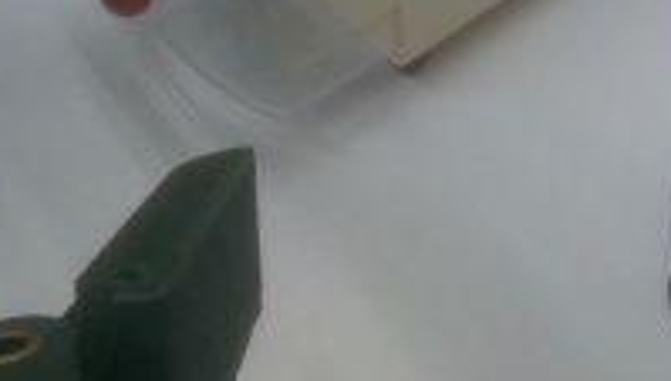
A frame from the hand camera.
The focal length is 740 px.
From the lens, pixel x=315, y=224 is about 245 millimetres away.
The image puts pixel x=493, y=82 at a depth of 271 millimetres.
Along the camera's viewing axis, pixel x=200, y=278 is 78 millimetres out.
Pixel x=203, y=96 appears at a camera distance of 287 millimetres.
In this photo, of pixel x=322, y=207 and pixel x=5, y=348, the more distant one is pixel x=322, y=207.
